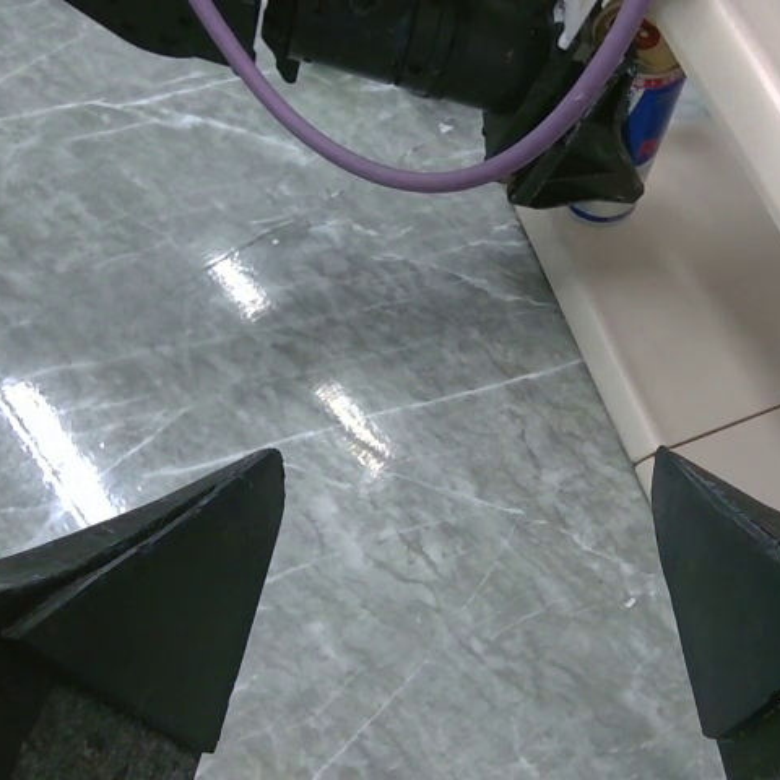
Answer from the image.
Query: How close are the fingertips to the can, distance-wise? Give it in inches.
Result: 10.1in
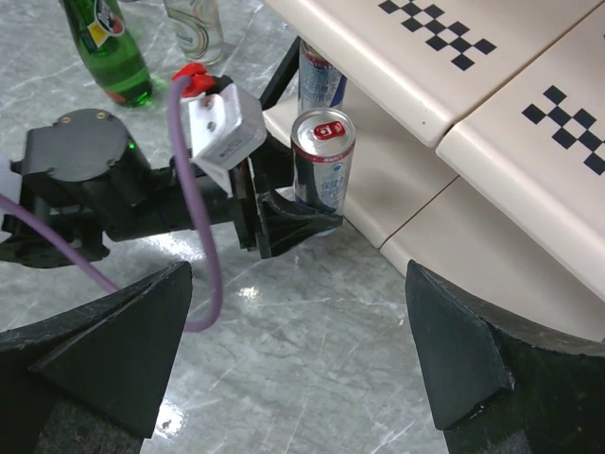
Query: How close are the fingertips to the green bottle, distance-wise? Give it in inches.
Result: 16.7in
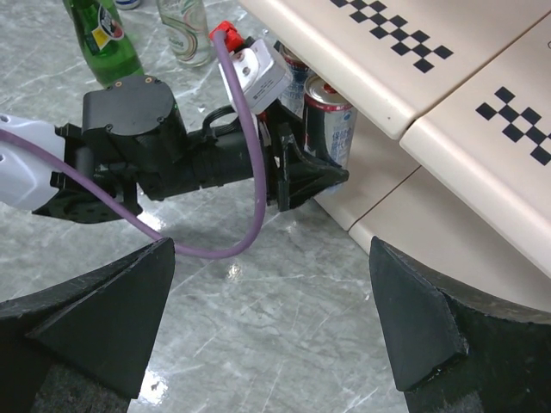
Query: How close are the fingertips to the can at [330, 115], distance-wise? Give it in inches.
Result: 7.6in
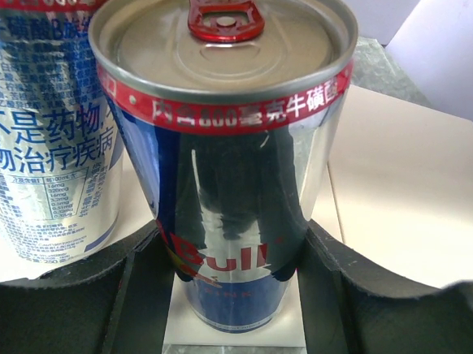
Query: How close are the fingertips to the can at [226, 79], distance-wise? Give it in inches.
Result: 3.7in
